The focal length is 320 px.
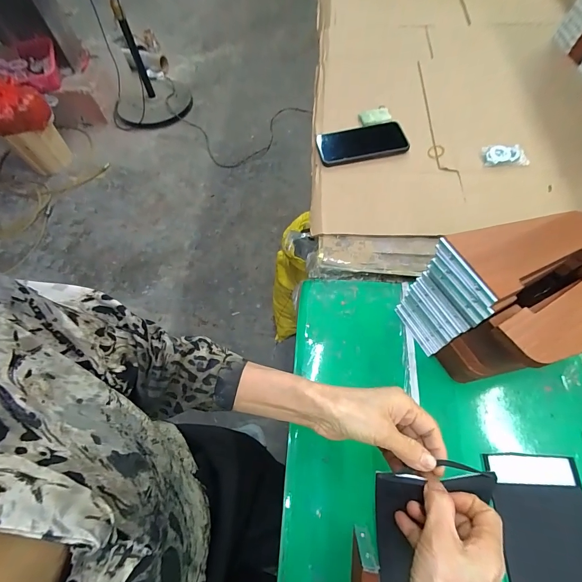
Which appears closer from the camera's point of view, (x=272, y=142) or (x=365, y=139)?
(x=365, y=139)

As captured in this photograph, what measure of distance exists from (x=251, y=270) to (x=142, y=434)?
1.075 metres

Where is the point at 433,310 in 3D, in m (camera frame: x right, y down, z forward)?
(0.171, 0.024, 0.388)

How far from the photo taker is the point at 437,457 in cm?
27.6

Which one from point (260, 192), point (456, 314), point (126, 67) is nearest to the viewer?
point (456, 314)

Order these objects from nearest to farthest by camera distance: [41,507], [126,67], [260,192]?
[41,507], [260,192], [126,67]

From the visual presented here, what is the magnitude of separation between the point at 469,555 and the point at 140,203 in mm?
1639

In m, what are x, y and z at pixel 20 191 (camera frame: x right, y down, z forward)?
(-1.327, -0.487, 1.594)

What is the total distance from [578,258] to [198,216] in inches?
53.71

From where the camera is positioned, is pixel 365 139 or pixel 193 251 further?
pixel 193 251

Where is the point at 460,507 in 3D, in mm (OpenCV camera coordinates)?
(140, 179, 269)

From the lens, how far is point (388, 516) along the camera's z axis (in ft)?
0.987

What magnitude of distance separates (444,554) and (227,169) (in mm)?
1635

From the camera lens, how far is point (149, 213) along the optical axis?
1.486m

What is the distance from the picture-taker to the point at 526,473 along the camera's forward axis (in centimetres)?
36.6

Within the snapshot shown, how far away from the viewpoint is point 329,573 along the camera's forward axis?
0.337m

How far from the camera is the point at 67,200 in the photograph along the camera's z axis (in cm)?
155.5

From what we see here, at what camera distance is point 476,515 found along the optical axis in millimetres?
257

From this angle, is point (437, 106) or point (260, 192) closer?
point (437, 106)

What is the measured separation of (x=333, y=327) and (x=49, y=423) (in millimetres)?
335

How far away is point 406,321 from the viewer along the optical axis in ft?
1.483

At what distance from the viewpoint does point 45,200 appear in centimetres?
157.6

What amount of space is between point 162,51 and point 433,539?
2830mm
